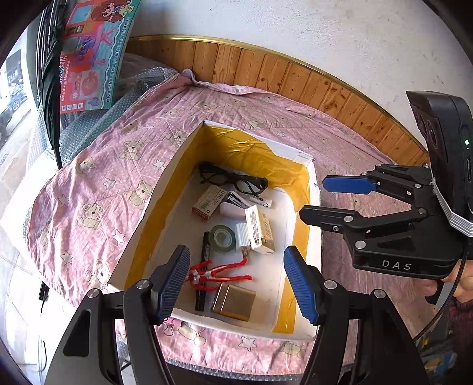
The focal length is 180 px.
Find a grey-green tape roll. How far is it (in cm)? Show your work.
Pixel: (222, 238)
Endpoints: (221, 225), (223, 252)
Span in pixels = √((223 - 221)² + (252 - 225)²) = 27 px
Actual span ≈ 4.8 cm
Depth = focal length × actual span / span in pixels = 180 × 4.8 / 27 = 32.0 cm
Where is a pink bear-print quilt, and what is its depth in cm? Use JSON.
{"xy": [97, 195], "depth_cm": 29.8}
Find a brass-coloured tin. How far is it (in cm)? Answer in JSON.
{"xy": [233, 302], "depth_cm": 21.8}
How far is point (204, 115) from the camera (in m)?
0.496
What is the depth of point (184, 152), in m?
0.283
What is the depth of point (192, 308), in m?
0.236
